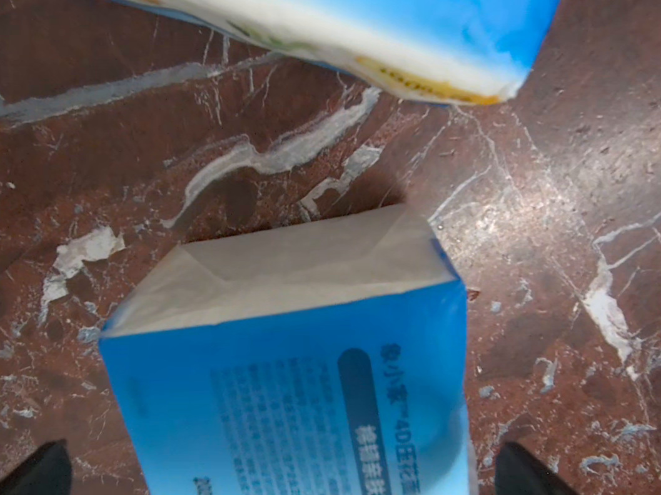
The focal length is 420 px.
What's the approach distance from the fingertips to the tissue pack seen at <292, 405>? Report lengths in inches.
About 0.3 in

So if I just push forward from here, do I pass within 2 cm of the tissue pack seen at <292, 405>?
Yes

